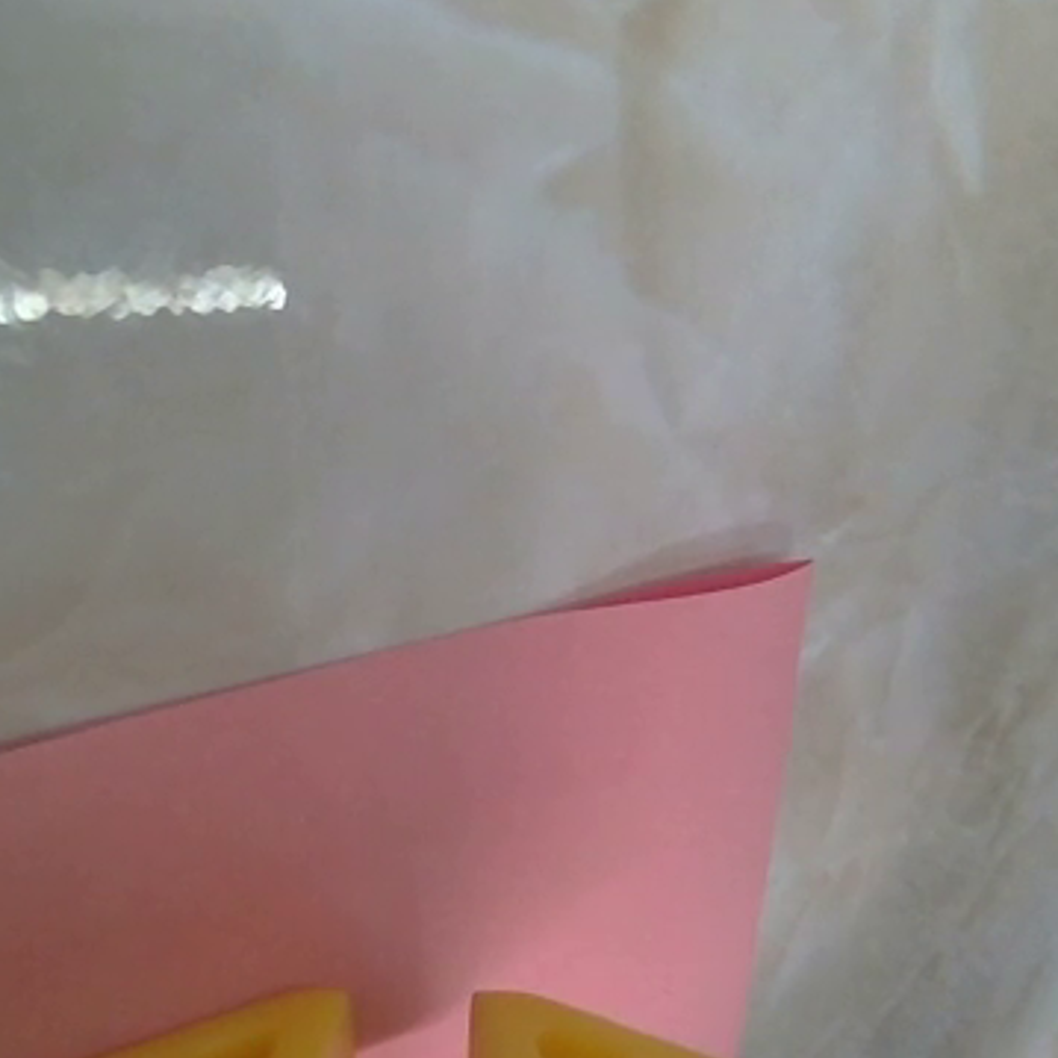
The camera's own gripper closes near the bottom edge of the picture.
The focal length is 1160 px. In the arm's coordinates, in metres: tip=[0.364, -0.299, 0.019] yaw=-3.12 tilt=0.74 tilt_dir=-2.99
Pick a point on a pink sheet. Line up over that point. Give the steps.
Pink sheet: pixel (523, 803)
Where the gripper would land: (393, 1032)
Gap right in the picture ≈ 0.014 m
Gap up in the picture ≈ 0.017 m
Picture right, in the arm's axes = (cos(yaw), sin(yaw)) = (cos(-3.12), sin(-3.12)) = (-1.000, -0.022)
Picture up, in the arm's axes = (-sin(yaw), cos(yaw)) = (0.022, -1.000)
Move = gap right × picture right + gap up × picture up = 0.014 × (-1.000, -0.022) + 0.017 × (0.022, -1.000) = (-0.014, -0.017) m
New position = tip + move = (0.364, -0.299) + (-0.014, -0.017) = (0.350, -0.316) m
Distance to move = √((-0.014)² + (-0.017)²) = 0.022 m
Lined up to begin with (within 0.02 m)? 0.022 ≥ 0.02, so no
